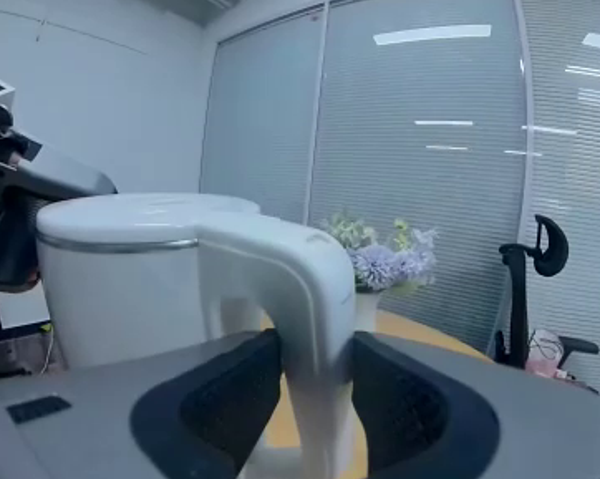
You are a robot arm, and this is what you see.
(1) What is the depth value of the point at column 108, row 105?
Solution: 1421 millimeters
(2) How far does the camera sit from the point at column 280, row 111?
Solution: 1470 millimeters
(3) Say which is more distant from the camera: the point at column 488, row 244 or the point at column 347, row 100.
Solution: the point at column 347, row 100
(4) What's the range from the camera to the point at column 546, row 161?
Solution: 736 millimeters
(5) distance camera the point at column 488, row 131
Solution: 865 millimeters
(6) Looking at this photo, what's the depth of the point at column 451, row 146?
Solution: 969 millimeters
